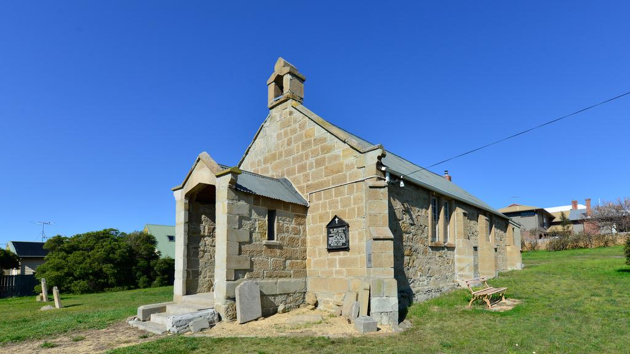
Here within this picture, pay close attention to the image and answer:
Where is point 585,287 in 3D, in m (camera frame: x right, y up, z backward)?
(9.65, -3.94, -14.66)

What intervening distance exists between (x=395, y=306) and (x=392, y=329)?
620 millimetres

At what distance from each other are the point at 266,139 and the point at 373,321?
838 centimetres

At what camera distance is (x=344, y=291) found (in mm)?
12039

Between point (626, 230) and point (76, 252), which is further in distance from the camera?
point (626, 230)

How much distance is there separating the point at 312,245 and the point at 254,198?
8.61 ft

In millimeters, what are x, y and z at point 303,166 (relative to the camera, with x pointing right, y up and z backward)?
(-392, 371, -14141)

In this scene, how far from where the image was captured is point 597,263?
2092 centimetres

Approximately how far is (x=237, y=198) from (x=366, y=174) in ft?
12.3

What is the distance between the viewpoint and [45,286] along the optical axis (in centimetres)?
2164

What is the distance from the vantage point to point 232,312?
10820 millimetres

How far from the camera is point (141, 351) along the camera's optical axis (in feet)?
27.3

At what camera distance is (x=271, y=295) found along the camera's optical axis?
11.9 meters

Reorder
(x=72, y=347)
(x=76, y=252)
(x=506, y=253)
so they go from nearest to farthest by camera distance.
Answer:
(x=72, y=347) < (x=506, y=253) < (x=76, y=252)

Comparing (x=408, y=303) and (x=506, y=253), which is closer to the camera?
(x=408, y=303)

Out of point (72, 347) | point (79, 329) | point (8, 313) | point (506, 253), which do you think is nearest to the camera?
point (72, 347)

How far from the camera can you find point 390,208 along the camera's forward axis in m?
12.5

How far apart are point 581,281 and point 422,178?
23.5 ft

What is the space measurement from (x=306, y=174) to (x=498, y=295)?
7635 mm

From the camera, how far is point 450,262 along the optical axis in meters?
16.2

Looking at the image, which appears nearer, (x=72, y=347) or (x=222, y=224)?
(x=72, y=347)

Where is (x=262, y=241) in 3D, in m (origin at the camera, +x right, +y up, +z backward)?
(-1.53, -1.87, -11.92)

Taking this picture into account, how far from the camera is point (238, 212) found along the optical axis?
11.4 metres
